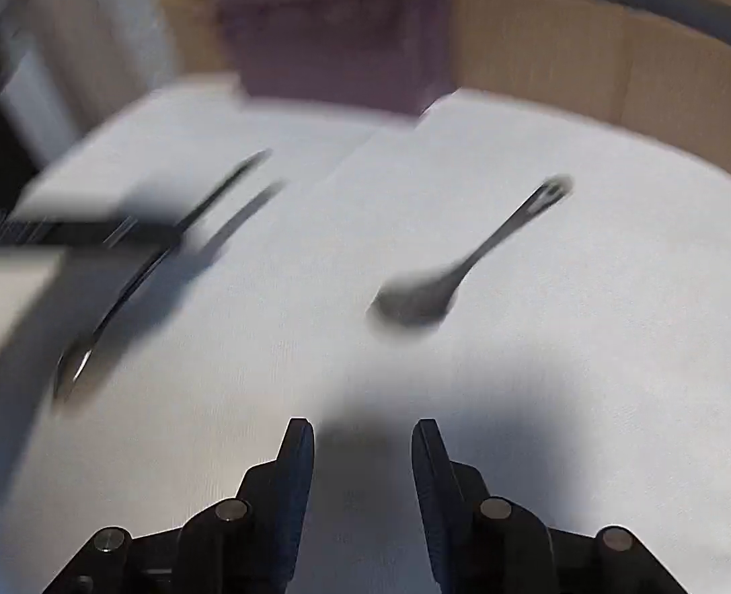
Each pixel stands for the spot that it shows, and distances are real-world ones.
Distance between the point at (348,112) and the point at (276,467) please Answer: Close to 10.3 in.
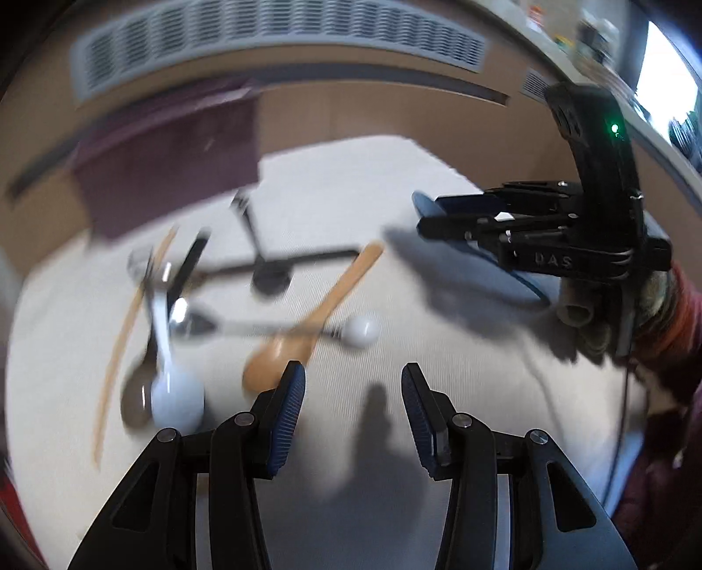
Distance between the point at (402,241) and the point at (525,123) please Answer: Close to 26.4 in.
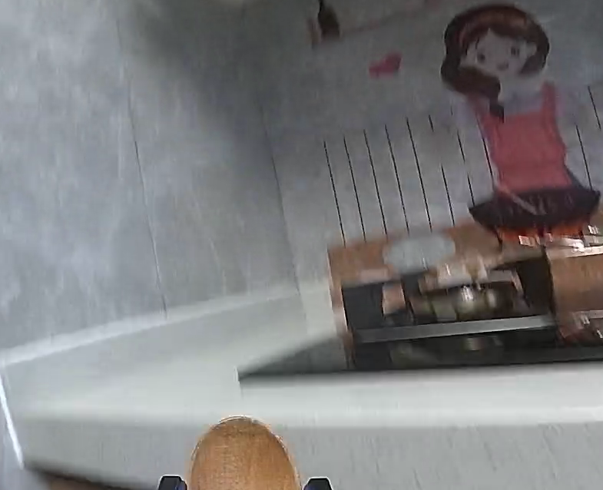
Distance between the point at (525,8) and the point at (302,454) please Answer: Close to 31.0 in.
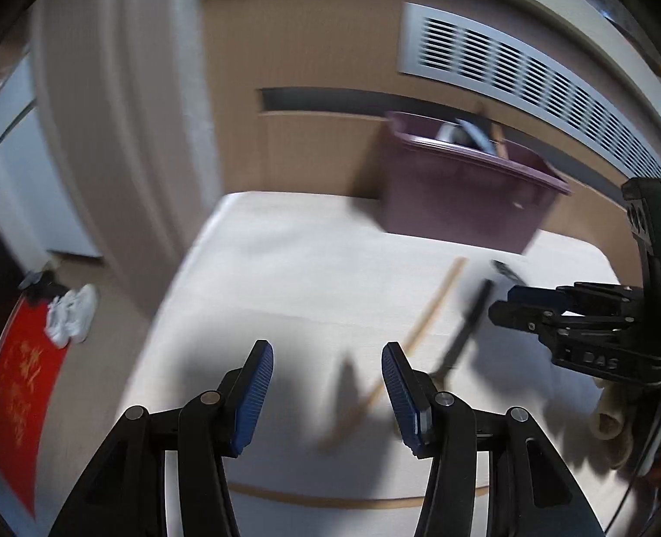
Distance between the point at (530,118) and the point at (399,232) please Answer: Close to 8.2 in.
